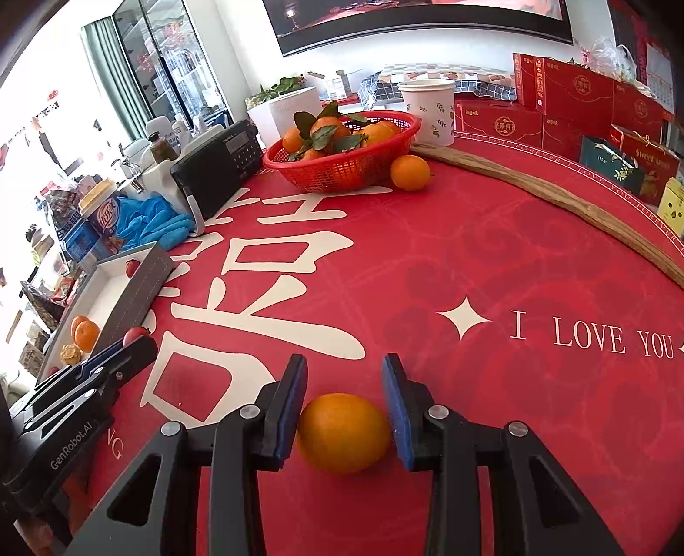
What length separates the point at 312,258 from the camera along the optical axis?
0.651 feet

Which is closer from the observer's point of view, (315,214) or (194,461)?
(194,461)

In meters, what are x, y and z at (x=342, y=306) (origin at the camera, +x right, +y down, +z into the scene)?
(0.001, 0.017, 0.160)

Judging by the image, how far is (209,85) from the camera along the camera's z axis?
144.6 centimetres

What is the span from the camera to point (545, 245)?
148 millimetres

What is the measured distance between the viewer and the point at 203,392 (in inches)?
5.54

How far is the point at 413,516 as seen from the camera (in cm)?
7.4

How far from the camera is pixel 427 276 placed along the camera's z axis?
15.8cm

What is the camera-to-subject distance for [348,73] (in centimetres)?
135.4

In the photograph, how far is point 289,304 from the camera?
0.566 feet

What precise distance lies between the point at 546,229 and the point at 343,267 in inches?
6.22

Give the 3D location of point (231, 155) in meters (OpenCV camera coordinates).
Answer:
(-0.152, -0.171, 0.323)

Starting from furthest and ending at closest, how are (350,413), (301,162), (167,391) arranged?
1. (301,162)
2. (167,391)
3. (350,413)

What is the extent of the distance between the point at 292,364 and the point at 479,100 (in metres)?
1.429

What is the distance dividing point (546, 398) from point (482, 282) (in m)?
0.078

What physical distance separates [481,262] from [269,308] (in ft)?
0.465

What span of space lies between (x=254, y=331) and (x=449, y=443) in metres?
0.136

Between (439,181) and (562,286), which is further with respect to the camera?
(439,181)

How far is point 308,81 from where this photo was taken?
4.774 ft

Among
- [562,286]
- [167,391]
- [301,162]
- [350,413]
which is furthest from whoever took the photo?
[301,162]

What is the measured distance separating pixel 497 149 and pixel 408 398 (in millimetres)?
313

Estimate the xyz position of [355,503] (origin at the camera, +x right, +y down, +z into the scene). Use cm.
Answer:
(0.6, 9.5, 8.4)

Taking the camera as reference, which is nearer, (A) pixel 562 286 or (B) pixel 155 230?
(A) pixel 562 286
